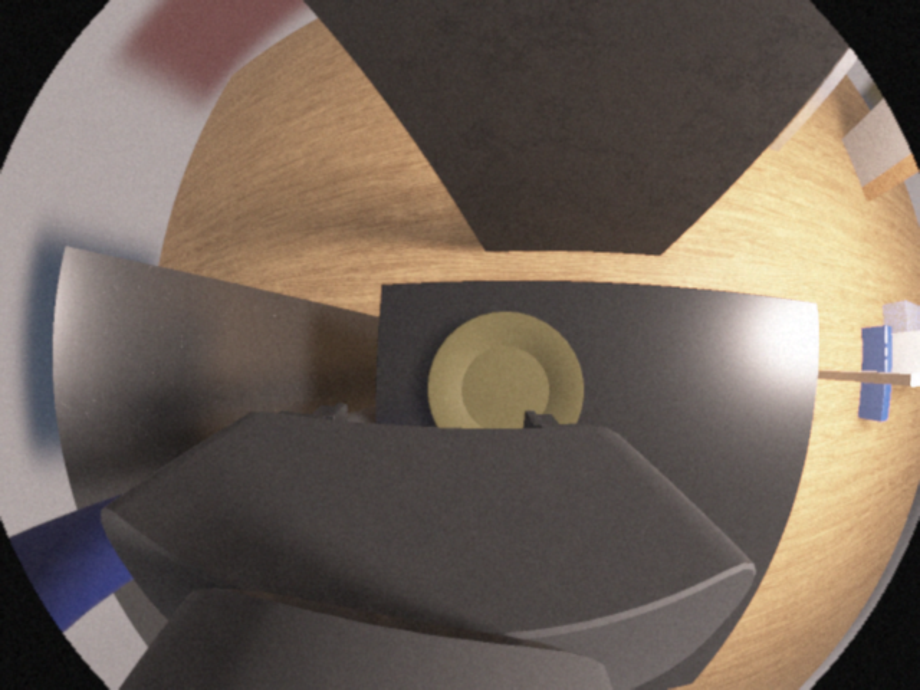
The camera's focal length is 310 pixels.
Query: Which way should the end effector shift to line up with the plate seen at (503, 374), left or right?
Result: right
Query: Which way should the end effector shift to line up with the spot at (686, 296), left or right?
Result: right
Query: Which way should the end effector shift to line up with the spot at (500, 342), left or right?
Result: right
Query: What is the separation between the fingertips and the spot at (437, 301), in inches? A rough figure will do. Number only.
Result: 13
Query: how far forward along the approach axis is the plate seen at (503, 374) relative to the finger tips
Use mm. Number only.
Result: 267
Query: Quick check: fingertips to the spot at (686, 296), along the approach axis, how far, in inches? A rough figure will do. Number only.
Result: 9
